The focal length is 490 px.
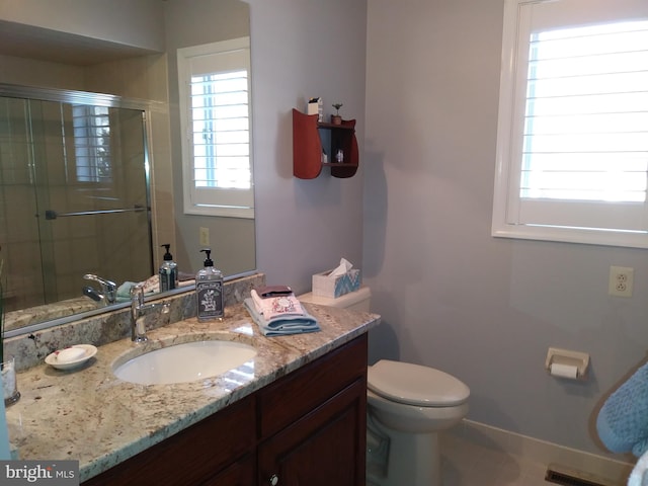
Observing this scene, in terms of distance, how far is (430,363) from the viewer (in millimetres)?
2619

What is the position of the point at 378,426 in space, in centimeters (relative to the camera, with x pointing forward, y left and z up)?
(217, -24, -81)

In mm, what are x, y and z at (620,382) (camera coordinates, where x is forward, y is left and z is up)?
(2158, -1302, -612)

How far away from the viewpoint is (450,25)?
2.34 metres

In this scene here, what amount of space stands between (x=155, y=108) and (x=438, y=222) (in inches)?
58.4

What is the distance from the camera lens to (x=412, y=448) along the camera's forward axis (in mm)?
2078

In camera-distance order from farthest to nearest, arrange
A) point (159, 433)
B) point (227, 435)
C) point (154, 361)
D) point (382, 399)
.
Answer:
point (382, 399) > point (154, 361) > point (227, 435) > point (159, 433)

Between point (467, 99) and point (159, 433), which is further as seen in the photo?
point (467, 99)

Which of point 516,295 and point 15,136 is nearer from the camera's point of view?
point 15,136

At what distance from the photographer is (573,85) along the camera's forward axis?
2.10 meters

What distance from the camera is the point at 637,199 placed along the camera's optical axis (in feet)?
6.64

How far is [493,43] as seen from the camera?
224 cm

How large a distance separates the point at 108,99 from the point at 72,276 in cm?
52

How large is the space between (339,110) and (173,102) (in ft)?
3.17

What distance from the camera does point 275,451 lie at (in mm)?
1327

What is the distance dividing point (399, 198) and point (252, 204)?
937mm

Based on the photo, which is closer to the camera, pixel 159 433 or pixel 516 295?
pixel 159 433

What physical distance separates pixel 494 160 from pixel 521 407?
1.21 m

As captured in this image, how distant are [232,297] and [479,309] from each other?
127 cm

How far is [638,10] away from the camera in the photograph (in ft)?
6.40

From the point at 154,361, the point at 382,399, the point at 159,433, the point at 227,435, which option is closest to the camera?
the point at 159,433

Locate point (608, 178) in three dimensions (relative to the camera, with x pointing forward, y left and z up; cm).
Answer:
(208, -120, 27)

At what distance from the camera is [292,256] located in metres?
2.20
